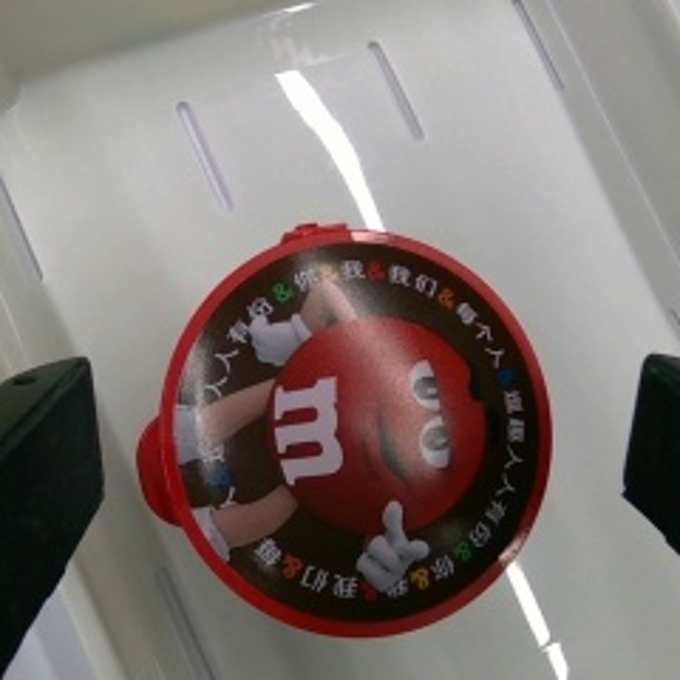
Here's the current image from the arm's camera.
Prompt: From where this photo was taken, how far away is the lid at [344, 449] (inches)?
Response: about 3.7 in

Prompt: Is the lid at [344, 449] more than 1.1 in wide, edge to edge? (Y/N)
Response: Y

